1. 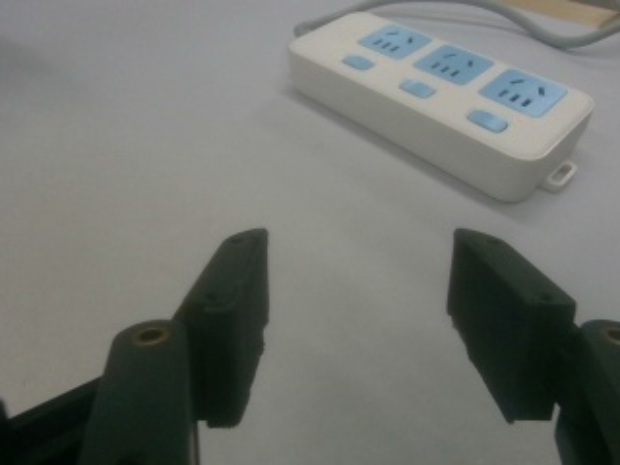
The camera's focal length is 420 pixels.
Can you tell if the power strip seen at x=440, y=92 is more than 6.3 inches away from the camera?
Yes
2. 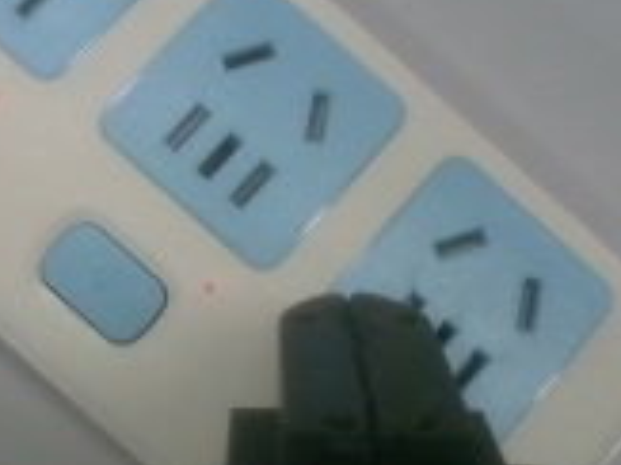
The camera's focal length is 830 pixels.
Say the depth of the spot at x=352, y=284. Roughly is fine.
5 inches from the camera.
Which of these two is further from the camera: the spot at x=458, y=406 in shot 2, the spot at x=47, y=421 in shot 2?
The spot at x=47, y=421 in shot 2 is further away.
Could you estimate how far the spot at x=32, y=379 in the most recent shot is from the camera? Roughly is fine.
6 inches, roughly.
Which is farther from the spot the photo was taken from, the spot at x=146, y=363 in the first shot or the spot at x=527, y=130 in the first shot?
My answer is the spot at x=527, y=130 in the first shot.
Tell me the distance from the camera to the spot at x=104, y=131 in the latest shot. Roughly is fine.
5 inches.
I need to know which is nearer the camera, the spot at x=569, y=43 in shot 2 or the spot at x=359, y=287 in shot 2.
The nearer one is the spot at x=359, y=287 in shot 2.
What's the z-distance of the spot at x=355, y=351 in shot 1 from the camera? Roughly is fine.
6 inches, roughly.
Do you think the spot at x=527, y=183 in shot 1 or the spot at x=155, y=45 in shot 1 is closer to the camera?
The spot at x=527, y=183 in shot 1.
